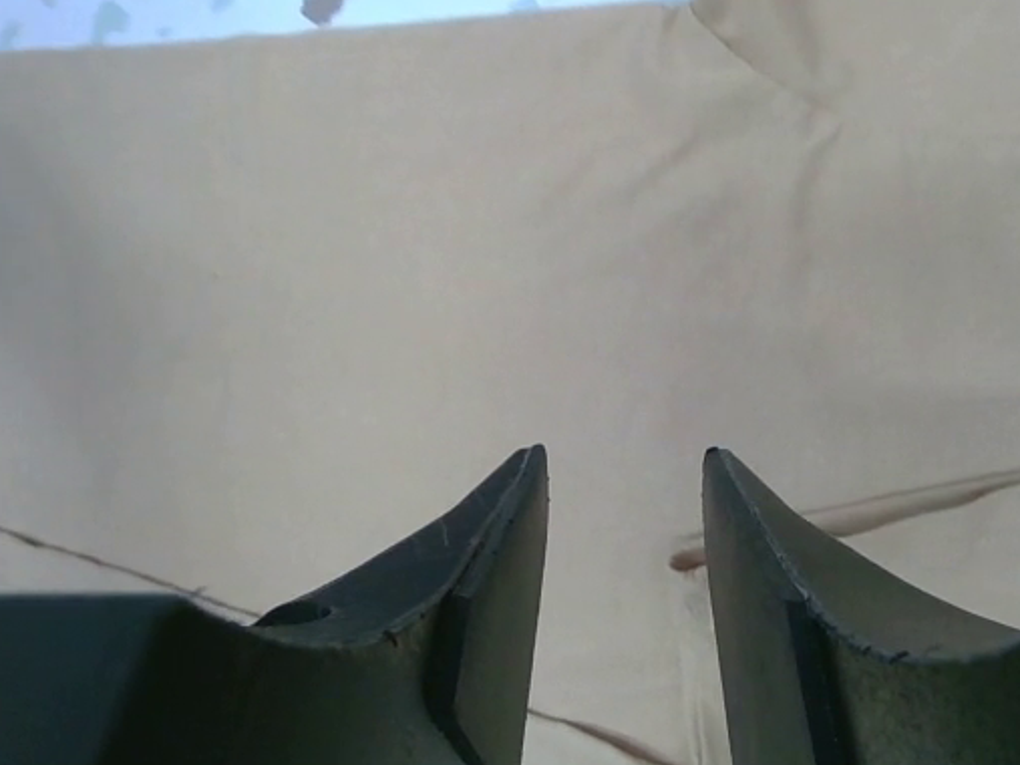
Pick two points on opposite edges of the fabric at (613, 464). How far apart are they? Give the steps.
True size ≈ 24.7 cm
Opposite edges: (613, 9), (613, 731)
Apparent size = 731 − 9 = 722 px
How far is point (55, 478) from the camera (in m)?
0.37
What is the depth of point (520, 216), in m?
0.26
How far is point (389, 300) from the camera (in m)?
0.29
